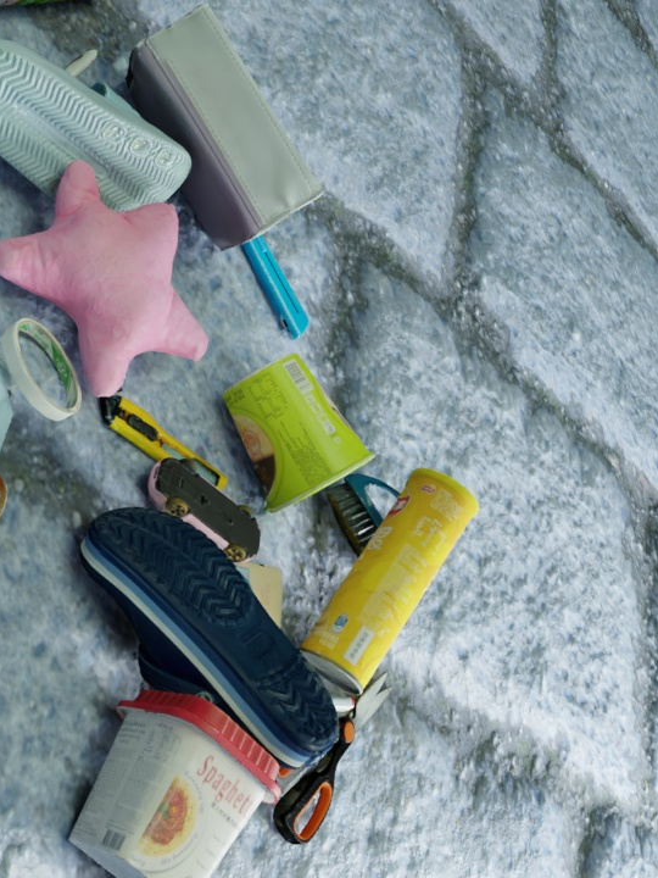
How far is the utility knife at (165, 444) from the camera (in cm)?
97.8
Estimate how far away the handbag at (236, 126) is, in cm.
103.7
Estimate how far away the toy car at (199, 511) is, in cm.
96.8
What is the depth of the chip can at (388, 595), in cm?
103.7
